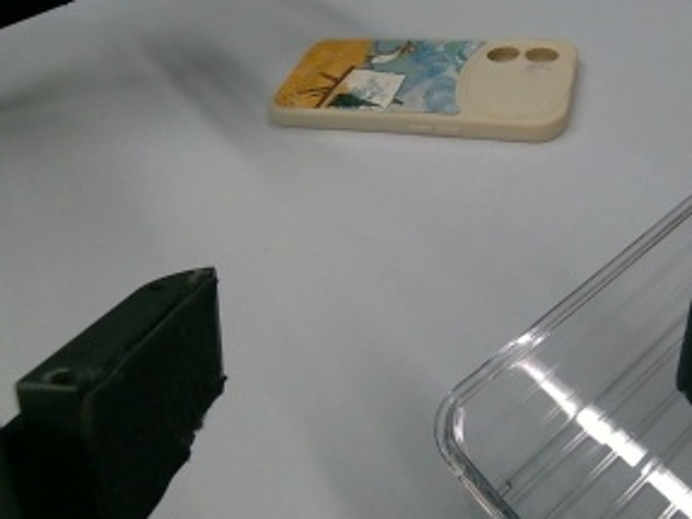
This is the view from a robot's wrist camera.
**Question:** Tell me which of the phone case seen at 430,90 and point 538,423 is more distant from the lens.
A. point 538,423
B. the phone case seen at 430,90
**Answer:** B.

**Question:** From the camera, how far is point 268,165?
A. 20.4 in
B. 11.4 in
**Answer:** B.

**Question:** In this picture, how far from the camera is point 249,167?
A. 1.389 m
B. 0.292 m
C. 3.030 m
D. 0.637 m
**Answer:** B.

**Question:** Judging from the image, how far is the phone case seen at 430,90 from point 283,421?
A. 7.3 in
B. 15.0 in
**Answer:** A.

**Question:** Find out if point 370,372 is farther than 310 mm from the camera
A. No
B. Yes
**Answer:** A.

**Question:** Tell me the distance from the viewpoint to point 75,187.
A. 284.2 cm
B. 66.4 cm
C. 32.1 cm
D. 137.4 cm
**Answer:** C.

